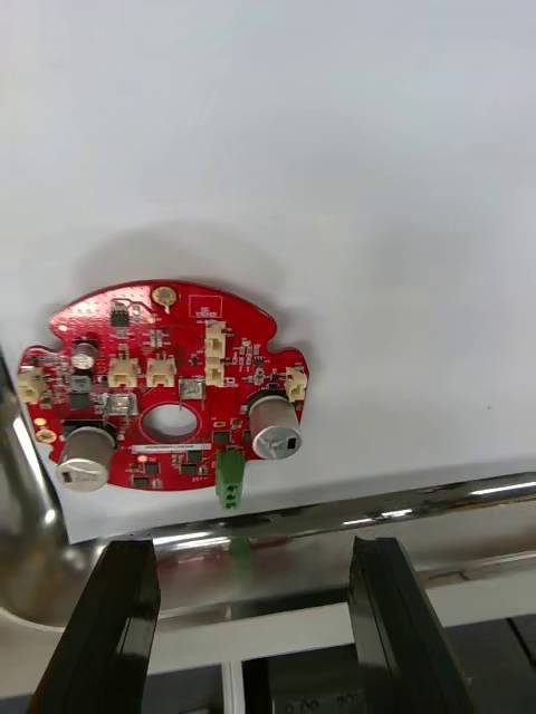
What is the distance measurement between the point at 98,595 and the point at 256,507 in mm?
103

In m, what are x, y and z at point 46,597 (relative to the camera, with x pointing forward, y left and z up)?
(0.159, 0.077, -0.092)

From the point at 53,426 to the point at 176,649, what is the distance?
14.7cm

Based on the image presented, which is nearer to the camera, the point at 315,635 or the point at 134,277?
the point at 134,277

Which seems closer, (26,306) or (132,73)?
(132,73)

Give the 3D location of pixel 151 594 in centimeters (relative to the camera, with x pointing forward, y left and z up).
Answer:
(9.7, 2.4, -5.5)

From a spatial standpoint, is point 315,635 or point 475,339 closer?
point 475,339

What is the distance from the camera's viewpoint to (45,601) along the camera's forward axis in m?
0.158

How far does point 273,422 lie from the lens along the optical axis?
13.7cm

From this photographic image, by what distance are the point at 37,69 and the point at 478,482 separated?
21.6 centimetres

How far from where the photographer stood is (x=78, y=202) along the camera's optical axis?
0.409 feet

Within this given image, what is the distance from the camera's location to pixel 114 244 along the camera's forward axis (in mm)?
131

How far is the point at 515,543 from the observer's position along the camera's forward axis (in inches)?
6.76

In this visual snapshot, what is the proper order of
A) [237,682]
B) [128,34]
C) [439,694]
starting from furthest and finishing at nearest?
[237,682], [128,34], [439,694]

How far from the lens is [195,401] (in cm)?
14.6

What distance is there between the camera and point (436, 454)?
0.597ft

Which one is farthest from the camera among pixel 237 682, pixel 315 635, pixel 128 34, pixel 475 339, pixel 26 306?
pixel 237 682

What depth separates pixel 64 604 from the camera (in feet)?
0.524

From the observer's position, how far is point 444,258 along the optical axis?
0.146 meters

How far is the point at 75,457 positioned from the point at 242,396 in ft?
0.183

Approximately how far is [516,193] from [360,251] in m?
0.054

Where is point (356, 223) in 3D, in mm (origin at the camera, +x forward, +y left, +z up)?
(137, -31, 38)

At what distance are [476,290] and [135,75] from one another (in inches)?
4.96
